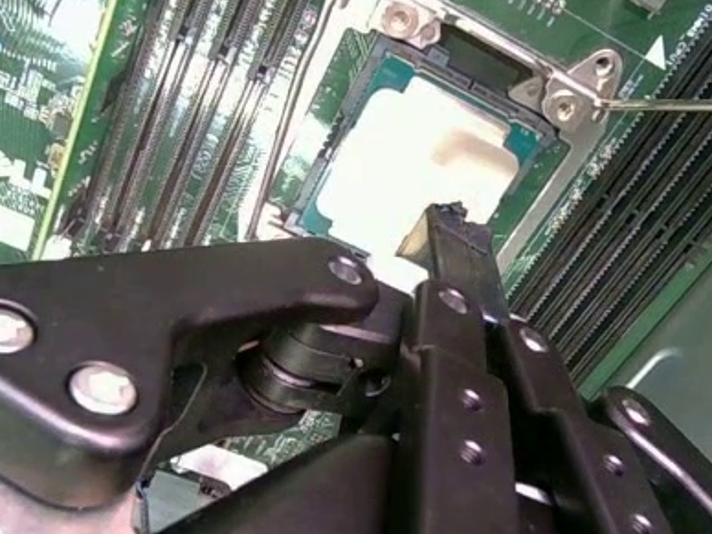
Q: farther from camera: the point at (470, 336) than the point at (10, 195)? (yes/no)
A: no
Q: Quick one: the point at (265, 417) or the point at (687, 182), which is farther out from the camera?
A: point at (687, 182)
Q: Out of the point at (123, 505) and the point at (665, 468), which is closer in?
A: point at (123, 505)
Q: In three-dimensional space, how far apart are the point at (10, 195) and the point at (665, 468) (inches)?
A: 7.1
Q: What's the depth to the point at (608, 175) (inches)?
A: 7.6
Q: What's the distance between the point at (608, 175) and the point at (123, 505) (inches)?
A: 6.2
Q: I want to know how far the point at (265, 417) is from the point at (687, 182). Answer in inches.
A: 5.5
